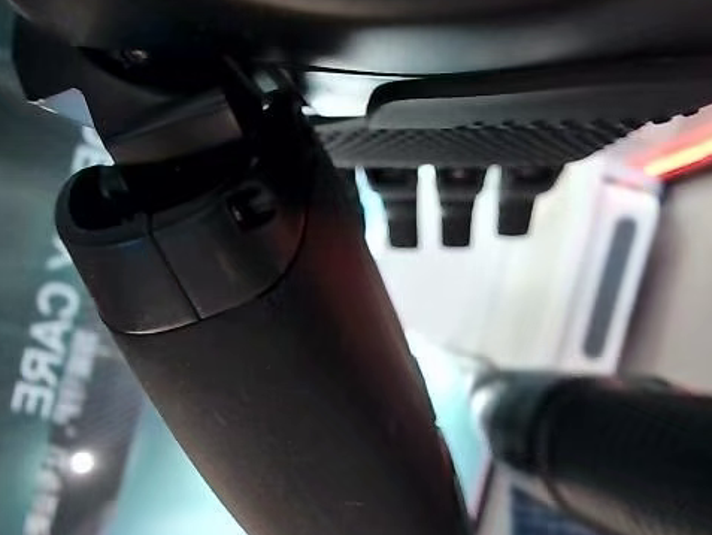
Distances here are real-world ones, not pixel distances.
d(pixel (581,123), pixel (397,513)) = 66 mm.
measured distance pixel (103,271) to pixel (703,531) = 100 mm.
pixel (703,531) depth (from camera) = 68 mm.
pixel (433,132) depth value = 76 mm.
